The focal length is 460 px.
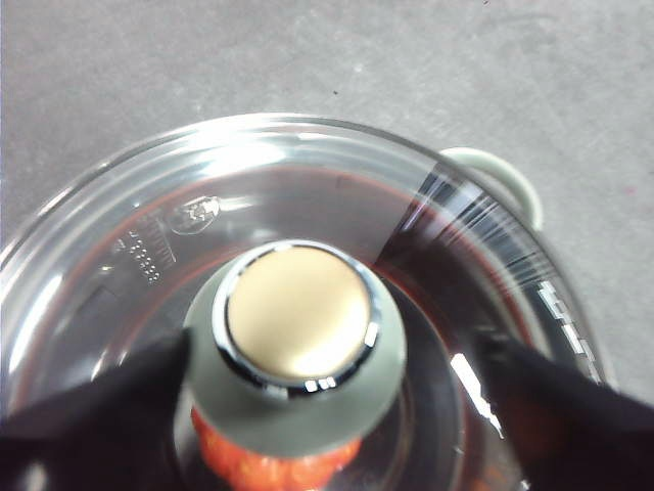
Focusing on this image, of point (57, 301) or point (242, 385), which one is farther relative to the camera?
point (57, 301)

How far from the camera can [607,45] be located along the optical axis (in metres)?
0.504

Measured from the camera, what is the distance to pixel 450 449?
0.249 m

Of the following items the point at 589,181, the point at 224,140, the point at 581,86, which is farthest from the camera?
the point at 581,86

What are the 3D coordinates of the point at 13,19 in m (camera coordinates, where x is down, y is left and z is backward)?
(-0.219, 0.310, -0.445)

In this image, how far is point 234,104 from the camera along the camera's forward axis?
416 millimetres

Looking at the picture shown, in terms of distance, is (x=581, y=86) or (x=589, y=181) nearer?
(x=589, y=181)

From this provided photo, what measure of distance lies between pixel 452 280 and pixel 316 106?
246mm

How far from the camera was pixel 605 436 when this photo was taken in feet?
0.260

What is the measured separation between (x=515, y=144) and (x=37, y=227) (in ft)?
1.246

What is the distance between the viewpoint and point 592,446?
0.273ft

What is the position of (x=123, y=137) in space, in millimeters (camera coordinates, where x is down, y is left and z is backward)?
(-90, 175, -386)

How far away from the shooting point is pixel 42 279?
0.188 meters

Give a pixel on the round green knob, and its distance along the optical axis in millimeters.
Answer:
(295, 347), 128 millimeters

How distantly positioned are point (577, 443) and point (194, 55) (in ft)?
1.480

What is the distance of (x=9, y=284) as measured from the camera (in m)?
0.184

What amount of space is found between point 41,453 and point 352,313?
0.080 m

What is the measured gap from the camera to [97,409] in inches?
3.39
